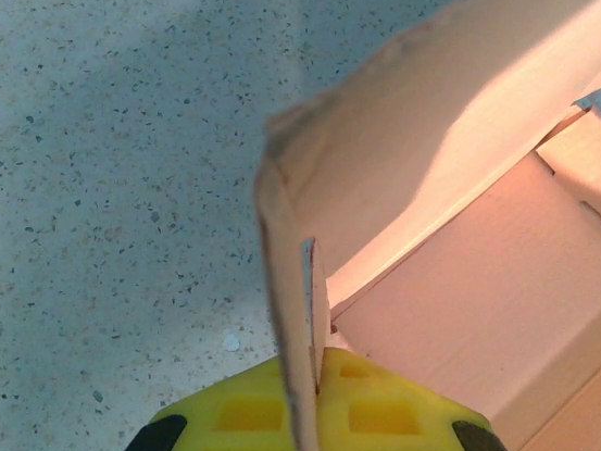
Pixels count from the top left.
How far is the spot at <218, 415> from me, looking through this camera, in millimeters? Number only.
66
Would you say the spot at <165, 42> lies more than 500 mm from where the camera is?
No
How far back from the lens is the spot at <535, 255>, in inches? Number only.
8
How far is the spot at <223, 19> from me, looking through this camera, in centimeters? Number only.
23
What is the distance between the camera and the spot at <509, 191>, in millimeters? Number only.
211
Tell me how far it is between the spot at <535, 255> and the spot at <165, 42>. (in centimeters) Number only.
22
